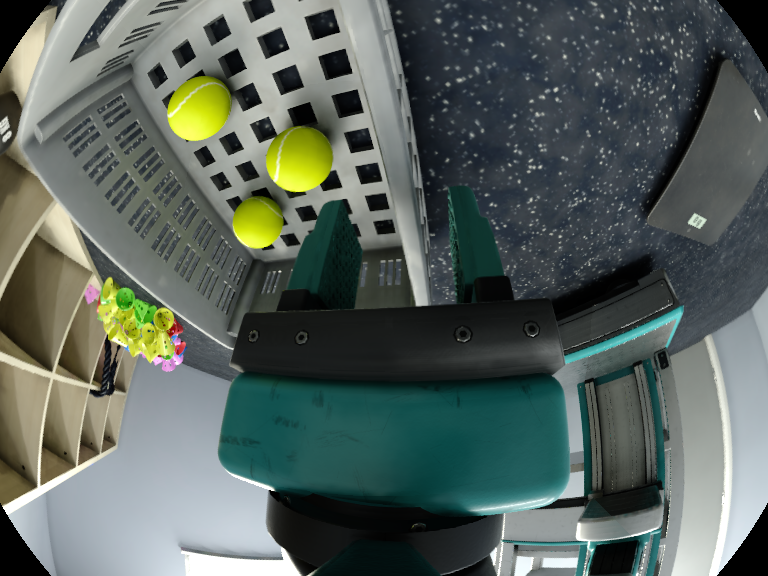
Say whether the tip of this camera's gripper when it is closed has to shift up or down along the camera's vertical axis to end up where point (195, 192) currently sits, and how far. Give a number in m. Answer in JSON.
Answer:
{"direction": "up", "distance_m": 0.097}

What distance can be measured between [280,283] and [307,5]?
0.362 m

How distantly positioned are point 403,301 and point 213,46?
0.361 meters

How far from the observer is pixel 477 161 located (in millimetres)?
262

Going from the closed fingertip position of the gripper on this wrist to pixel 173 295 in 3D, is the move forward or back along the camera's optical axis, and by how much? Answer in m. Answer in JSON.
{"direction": "forward", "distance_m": 0.121}

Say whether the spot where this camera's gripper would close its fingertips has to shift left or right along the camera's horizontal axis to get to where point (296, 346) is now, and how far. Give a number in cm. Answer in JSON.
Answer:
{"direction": "left", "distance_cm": 3.2}

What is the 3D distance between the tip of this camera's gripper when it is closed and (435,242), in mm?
264

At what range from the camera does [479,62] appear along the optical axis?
16.8 cm

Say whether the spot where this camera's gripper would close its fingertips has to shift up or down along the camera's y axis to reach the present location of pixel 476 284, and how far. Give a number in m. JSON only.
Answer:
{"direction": "down", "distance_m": 0.031}

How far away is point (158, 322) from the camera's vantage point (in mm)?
678

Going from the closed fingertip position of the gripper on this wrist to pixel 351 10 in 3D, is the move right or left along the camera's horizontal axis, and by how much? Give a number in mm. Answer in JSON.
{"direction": "left", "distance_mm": 18}

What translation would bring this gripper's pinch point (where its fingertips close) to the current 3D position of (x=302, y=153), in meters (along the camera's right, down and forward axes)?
(-0.077, -0.082, 0.071)

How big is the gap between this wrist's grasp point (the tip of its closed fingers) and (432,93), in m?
0.175

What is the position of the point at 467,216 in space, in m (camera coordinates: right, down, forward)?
(0.031, -0.027, 0.093)

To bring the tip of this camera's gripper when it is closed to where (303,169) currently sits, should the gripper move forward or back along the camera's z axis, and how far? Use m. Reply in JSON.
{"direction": "forward", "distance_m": 0.079}

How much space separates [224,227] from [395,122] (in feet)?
1.163

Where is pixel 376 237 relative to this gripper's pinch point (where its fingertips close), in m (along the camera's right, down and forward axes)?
(-0.018, -0.037, 0.236)

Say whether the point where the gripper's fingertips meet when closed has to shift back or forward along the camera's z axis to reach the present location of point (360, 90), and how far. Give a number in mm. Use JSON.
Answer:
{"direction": "forward", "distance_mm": 68}

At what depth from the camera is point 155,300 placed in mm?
636

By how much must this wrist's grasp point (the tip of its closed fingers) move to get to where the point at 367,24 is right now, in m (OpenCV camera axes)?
(-0.013, -0.051, -0.073)
